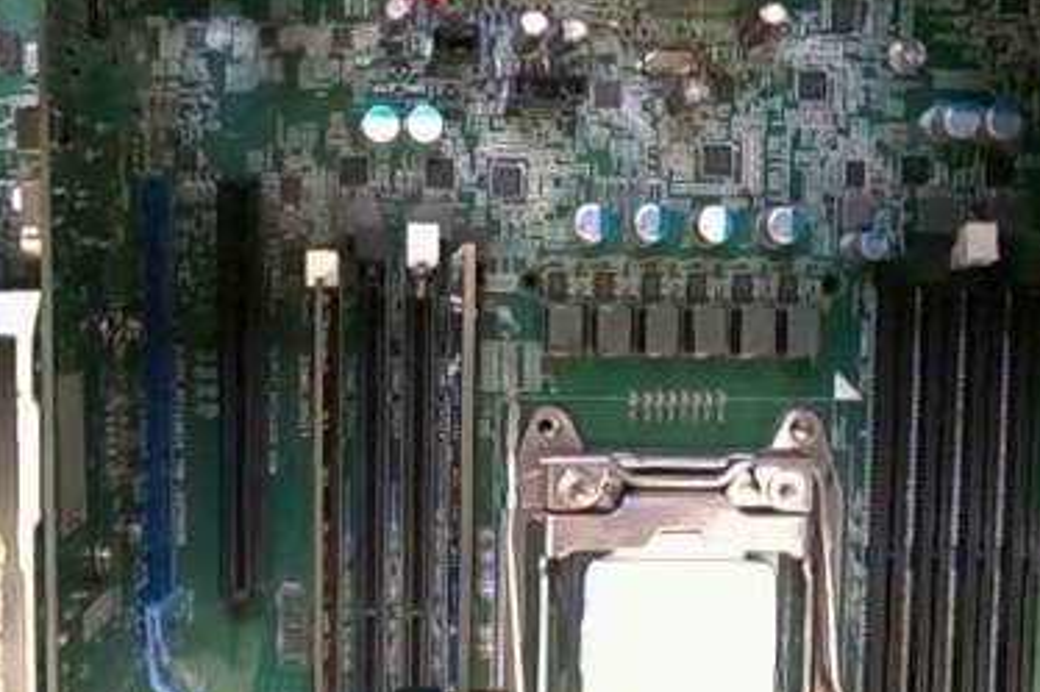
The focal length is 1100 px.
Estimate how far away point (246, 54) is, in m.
0.24
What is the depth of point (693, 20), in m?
0.24
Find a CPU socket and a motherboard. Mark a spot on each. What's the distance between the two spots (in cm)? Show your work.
CPU socket: pixel (679, 612), depth: about 23.9 cm
Motherboard: pixel (171, 376), depth: about 24.2 cm
Gap in the image plane: about 12.3 cm
Depth gap = 24.2 - 23.9 = 0.3 cm
Straight-line distance = sqrt(gap in the image plane^2 + depth gap^2) = sqrt(12.3^2 + 0.3^2) = 12.3 cm
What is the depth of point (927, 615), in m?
0.24
